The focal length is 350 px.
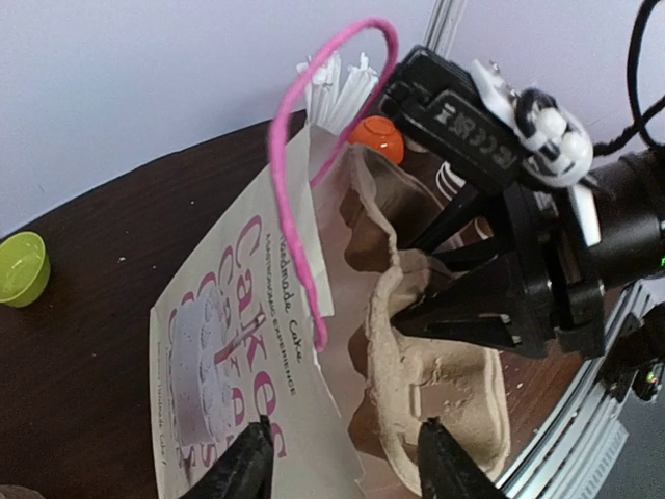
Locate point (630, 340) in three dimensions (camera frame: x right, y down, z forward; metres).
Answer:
(0.484, 0.136, 0.440)

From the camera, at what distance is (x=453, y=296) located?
0.145 meters

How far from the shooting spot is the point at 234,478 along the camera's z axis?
0.201 feet

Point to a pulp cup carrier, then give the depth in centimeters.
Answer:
(436, 364), 19.2 centimeters

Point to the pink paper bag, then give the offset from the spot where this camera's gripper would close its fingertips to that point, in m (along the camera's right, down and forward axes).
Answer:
(230,333), offset (-0.064, -0.011, 0.092)

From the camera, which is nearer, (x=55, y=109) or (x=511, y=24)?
(x=55, y=109)

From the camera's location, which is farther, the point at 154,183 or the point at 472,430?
the point at 154,183

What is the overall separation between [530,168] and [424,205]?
0.500ft

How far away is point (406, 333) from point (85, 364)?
39.3 cm

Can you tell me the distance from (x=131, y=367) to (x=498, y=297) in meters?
0.399

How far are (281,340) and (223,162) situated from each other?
0.491m

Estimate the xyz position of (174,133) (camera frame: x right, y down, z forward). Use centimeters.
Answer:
(-29.7, -22.1, 53.9)

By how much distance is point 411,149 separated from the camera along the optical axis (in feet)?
2.158

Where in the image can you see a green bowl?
[21,268]

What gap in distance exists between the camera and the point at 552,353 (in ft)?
1.470

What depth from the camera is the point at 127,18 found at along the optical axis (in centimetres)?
34.1

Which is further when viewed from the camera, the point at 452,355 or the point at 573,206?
the point at 452,355

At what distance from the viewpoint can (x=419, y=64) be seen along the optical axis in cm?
9.4

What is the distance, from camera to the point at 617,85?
0.459 metres

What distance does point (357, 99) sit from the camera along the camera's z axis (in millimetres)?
409
